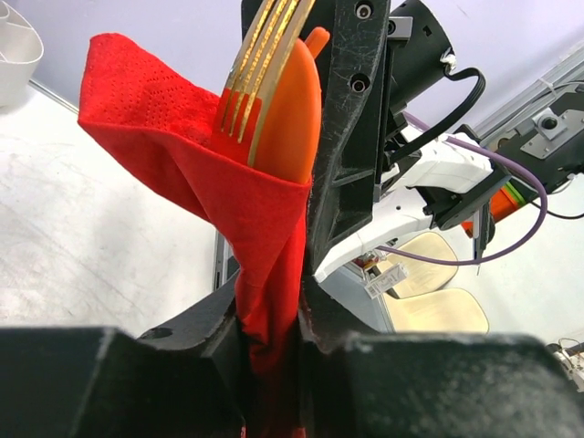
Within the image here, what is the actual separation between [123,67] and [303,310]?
7.3 cm

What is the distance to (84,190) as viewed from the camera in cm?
50.3

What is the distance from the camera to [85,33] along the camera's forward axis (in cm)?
57.2

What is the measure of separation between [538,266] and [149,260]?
6.932 feet

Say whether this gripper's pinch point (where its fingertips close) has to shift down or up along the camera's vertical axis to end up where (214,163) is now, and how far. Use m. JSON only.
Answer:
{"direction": "up", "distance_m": 0.029}

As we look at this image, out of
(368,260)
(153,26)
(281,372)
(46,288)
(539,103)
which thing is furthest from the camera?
(368,260)

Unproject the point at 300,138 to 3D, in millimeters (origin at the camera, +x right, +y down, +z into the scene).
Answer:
(2, -18, 76)

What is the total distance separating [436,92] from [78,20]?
2.072 feet

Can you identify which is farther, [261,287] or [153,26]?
[153,26]

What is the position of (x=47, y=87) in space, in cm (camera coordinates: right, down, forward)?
(-39.1, -21.9, 57.2)

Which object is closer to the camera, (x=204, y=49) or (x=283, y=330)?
(x=283, y=330)

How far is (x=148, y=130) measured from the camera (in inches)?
2.93

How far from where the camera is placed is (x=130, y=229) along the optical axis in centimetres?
52.3

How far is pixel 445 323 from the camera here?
6.467 feet

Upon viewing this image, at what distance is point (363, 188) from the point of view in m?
0.173

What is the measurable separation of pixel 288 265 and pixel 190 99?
0.152 feet

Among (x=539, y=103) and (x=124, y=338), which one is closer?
(x=124, y=338)

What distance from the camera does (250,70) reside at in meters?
0.079

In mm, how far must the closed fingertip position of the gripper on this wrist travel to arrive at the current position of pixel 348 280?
848

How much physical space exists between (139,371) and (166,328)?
3.8 cm

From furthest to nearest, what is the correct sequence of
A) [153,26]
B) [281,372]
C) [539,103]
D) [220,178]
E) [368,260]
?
[368,260] → [539,103] → [153,26] → [281,372] → [220,178]

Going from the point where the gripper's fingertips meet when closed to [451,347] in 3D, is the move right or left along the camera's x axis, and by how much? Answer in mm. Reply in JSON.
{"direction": "right", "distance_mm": 20}

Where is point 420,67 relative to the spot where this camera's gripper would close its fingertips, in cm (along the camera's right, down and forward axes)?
(8.7, -11.6, 7.6)

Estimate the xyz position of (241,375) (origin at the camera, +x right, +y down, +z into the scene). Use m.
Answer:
(-0.013, 0.040, 0.094)

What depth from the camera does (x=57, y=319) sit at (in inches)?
14.74

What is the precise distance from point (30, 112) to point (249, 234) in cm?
59.1

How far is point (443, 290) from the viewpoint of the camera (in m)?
2.055
